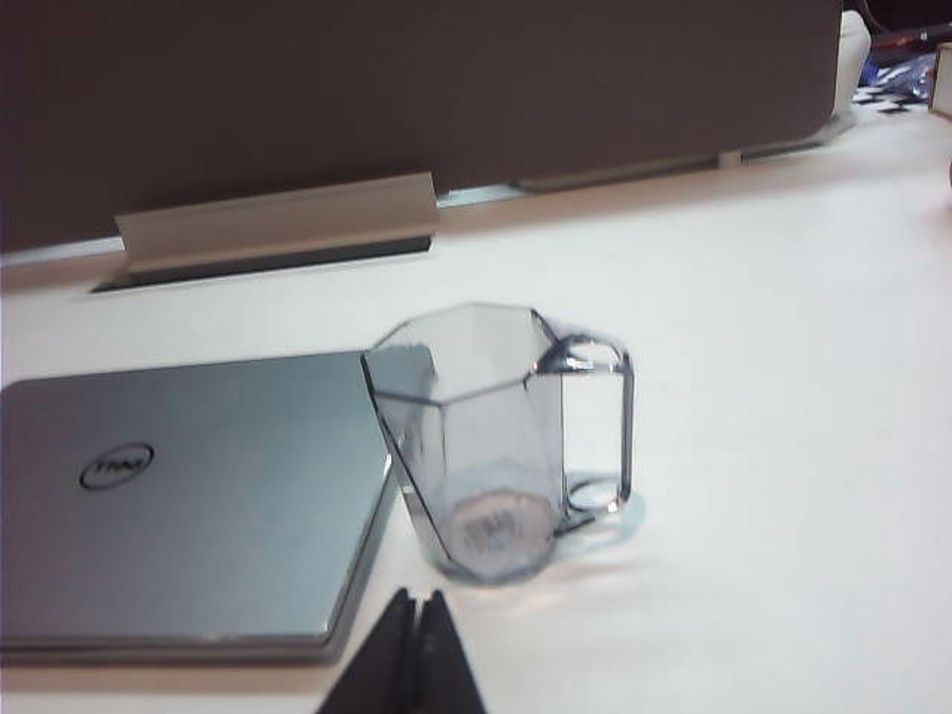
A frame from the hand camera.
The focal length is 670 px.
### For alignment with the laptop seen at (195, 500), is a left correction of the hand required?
Yes.

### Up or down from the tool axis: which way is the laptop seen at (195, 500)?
Down.

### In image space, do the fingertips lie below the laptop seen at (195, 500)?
Yes.

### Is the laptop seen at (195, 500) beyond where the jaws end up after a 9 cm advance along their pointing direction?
Yes.

